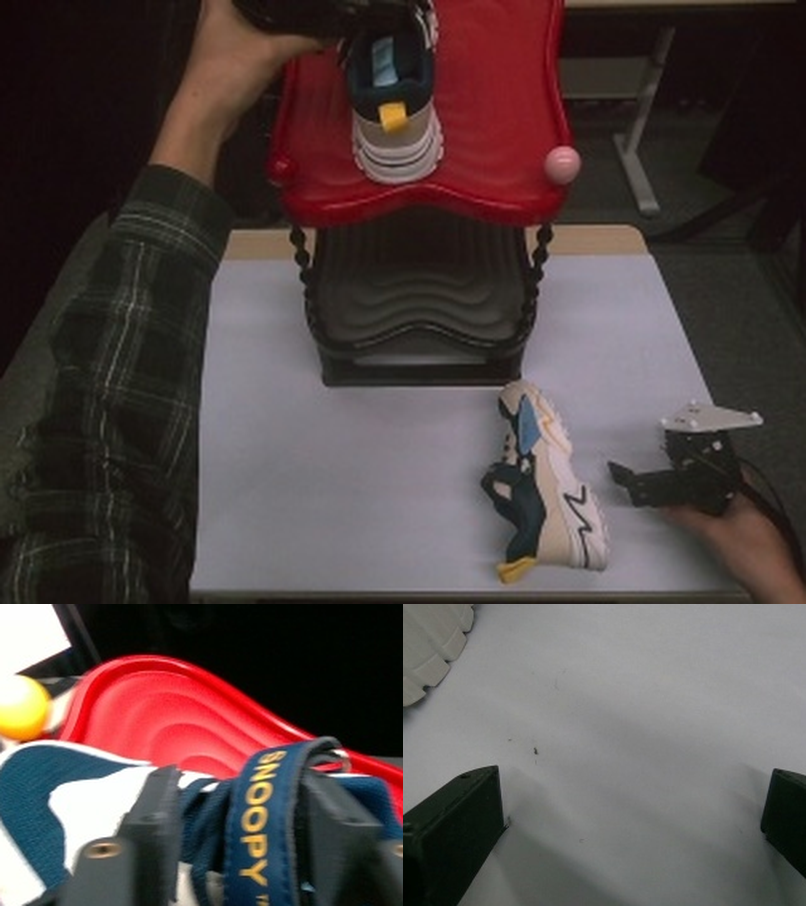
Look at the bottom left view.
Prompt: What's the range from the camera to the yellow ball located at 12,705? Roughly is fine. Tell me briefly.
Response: Roughly 160 mm.

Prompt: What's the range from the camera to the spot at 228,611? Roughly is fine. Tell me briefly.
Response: Roughly 1366 mm.

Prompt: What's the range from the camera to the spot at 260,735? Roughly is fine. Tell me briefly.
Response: Roughly 264 mm.

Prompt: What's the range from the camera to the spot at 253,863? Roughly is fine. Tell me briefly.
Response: Roughly 90 mm.

